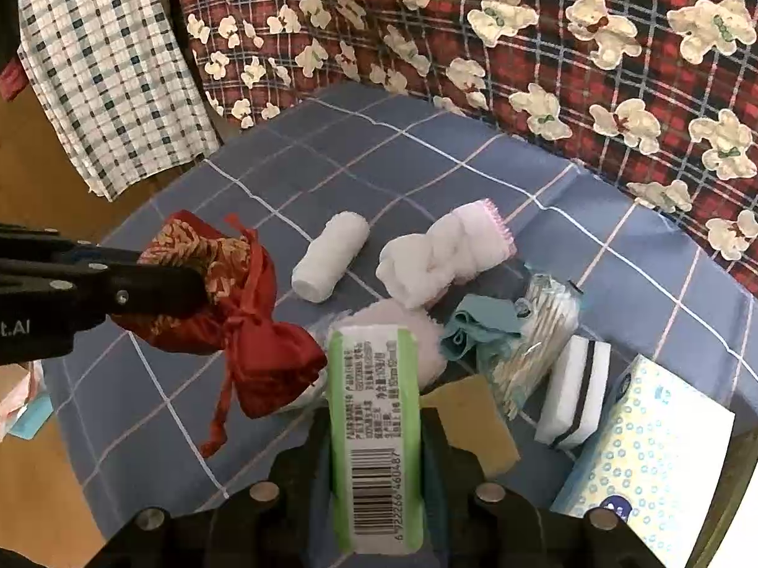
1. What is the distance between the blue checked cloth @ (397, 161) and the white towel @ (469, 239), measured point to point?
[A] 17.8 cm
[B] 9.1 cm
[A]
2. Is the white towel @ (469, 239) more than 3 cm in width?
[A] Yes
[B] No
[A]
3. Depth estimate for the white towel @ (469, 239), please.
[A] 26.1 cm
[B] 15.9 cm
[A]
